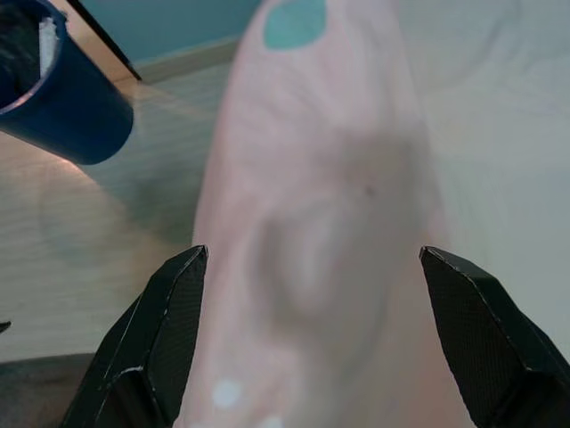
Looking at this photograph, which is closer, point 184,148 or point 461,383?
point 461,383

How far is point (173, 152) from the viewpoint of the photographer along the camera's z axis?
37.28 inches

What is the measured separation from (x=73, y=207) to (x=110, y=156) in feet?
0.561

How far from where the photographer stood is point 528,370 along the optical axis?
65mm

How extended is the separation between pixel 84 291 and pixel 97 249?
103 millimetres

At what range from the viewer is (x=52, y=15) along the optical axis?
74.9 centimetres

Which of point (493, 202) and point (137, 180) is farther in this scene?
point (137, 180)

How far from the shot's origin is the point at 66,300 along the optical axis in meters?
0.855

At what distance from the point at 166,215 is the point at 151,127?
277 mm

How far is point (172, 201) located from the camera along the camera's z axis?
890 mm

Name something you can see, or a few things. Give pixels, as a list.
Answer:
- dark blue bin (61, 97)
- pillow (312, 224)

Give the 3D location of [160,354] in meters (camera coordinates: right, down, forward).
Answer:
(-0.025, 0.029, 0.071)

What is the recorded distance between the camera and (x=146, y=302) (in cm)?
7.7

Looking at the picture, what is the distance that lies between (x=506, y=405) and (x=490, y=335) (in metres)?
0.013

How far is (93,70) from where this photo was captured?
2.750ft

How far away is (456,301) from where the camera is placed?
0.292 ft

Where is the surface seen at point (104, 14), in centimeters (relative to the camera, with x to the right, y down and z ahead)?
(-39.6, -42.4, 78.4)

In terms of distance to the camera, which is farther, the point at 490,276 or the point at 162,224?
the point at 162,224
